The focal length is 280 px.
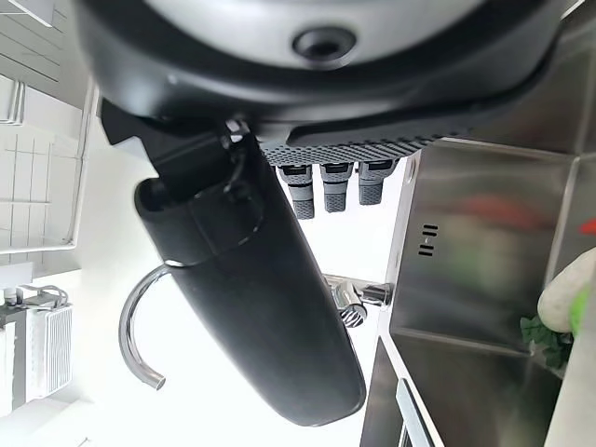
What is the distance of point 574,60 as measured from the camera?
0.747 ft

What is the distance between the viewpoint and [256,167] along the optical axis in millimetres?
61

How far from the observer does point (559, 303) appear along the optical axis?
1.060 feet

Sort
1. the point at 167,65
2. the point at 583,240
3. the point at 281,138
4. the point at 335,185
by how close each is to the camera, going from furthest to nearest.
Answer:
the point at 583,240 > the point at 335,185 > the point at 281,138 > the point at 167,65

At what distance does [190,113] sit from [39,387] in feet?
6.387

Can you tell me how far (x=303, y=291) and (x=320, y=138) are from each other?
0.037 m

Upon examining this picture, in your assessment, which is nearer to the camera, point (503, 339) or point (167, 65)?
point (167, 65)

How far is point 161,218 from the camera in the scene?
0.189 feet

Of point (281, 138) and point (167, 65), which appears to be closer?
point (167, 65)

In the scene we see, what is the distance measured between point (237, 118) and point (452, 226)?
43.3 centimetres

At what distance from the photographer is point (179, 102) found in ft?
0.169

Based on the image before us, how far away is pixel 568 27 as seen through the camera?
177 mm

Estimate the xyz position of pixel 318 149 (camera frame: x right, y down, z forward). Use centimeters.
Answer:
(0.5, -2.4, 7.8)

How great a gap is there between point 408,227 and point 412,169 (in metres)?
0.094

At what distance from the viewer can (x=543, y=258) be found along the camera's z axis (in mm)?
399

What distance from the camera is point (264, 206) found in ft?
0.203

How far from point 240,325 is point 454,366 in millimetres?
419

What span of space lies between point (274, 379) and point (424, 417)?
25.6 cm

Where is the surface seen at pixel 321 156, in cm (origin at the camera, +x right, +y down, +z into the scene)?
(0.7, -2.4, 8.6)

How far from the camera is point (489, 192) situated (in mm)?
407

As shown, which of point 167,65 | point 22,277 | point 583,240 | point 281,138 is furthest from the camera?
point 22,277

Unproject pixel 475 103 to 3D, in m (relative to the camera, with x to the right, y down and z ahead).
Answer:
(0.034, -0.025, 0.055)

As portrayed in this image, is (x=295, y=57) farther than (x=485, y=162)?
No
